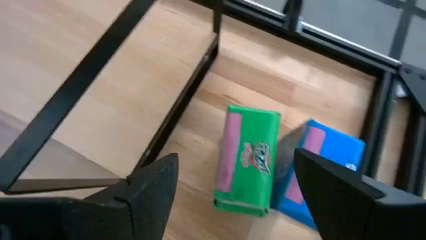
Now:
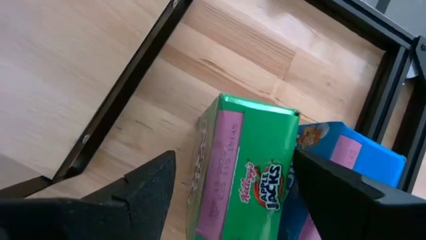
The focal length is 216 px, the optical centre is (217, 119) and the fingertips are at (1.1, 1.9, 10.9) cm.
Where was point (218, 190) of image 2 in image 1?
[228, 160]
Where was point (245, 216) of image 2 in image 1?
[246, 175]
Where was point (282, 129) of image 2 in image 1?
[267, 122]
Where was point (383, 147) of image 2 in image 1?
[347, 135]
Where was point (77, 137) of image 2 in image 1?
[143, 150]
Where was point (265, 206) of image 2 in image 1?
[259, 169]
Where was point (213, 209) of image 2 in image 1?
[226, 172]
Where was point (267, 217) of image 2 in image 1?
[260, 175]
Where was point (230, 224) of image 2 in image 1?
[237, 181]
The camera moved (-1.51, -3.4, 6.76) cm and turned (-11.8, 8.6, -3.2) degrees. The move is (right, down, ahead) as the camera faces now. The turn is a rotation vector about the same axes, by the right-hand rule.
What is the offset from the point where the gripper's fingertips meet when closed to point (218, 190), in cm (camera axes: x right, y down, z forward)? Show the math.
Match in image 1: (228, 160)
Lens distortion: small
Corrected for the turn = (228, 160) rotated by (11.8, -8.6, 3.2) degrees = (194, 115)
Disparity in y = 115 - 190 = -75 px
Pixels from centre = 115 - 119 = -4 px
Depth = (focal length · move down - pixels from centre · move ahead) / disparity = (216 · (-3.4) - (-4) · 6.76) / (-75) = (-734.4 - (-27.04)) / (-75) = -707.36 / (-75) = 9.4 cm
Right of the camera = (x - centre x) · depth / focal length = (218 - 217) · 9.4 / 216 = 0.0 cm
Down from the camera = (y - centre y) · depth / focal length = (190 - 119) · 9.4 / 216 = 3.1 cm
Offset = (right, down, depth) - fingertips = (0.0, 3.1, 9.4) - (1.1, 1.9, 10.9) = (-1.1, 1.2, -1.5) cm
Would the fingertips close on that exact spot? yes
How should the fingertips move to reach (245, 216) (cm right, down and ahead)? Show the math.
Match in image 1: (246, 175)
Lens distortion: small
Corrected for the turn = (246, 175) rotated by (11.8, -8.6, 3.2) degrees = (211, 130)
Disparity in y = 130 - 216 = -86 px
Pixels from centre = 130 - 119 = 11 px
Depth = (focal length · move down - pixels from centre · move ahead) / disparity = (216 · (-3.4) - 11 · 6.76) / (-86) = (-734.4 - 74.36) / (-86) = -808.76 / (-86) = 9.4 cm
Right of the camera = (x - centre x) · depth / focal length = (245 - 217) · 9.4 / 216 = 1.2 cm
Down from the camera = (y - centre y) · depth / focal length = (216 - 119) · 9.4 / 216 = 4.2 cm
Offset = (right, down, depth) - fingertips = (1.2, 4.2, 9.4) - (1.1, 1.9, 10.9) = (0.1, 2.3, -1.5) cm
Would the fingertips close on that exact spot? maybe
